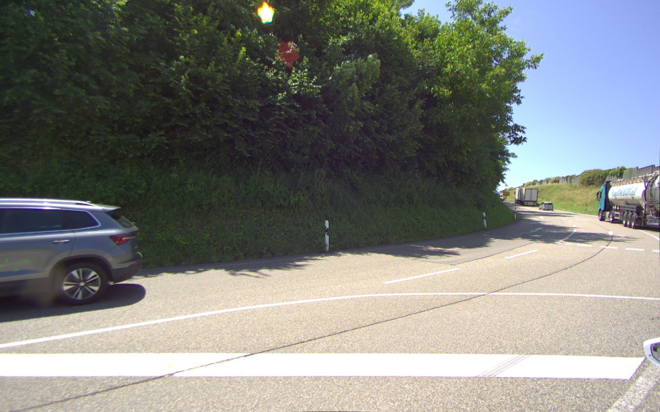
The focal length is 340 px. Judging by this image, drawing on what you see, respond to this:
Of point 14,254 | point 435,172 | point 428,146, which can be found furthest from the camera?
point 435,172

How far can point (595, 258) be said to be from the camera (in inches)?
399

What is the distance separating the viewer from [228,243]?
10.6m

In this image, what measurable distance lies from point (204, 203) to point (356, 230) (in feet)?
19.9

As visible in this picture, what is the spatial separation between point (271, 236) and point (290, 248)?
2.48 ft

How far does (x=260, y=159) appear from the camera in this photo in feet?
43.5

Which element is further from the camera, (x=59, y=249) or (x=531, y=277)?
(x=531, y=277)

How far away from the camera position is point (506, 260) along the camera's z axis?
9497 mm

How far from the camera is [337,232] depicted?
1338cm

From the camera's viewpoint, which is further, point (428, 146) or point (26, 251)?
point (428, 146)

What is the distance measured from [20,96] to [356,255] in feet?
32.4

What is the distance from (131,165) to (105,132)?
1.17 m

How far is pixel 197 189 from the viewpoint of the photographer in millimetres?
11305

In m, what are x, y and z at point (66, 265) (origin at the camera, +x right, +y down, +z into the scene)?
(-4.10, 0.85, 5.22)

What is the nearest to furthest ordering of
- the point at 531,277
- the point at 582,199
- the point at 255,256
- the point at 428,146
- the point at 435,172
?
1. the point at 531,277
2. the point at 255,256
3. the point at 428,146
4. the point at 435,172
5. the point at 582,199

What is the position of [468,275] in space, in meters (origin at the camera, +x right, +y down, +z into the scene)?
(3.07, 1.45, 7.62)

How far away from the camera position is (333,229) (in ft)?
43.3

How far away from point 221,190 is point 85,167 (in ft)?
12.8

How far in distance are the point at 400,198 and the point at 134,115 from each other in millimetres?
12616

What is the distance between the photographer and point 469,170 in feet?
89.1

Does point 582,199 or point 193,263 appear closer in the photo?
point 193,263

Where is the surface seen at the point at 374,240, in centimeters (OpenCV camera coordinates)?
(169, 125, 1374)

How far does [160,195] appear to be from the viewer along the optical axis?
10590 millimetres
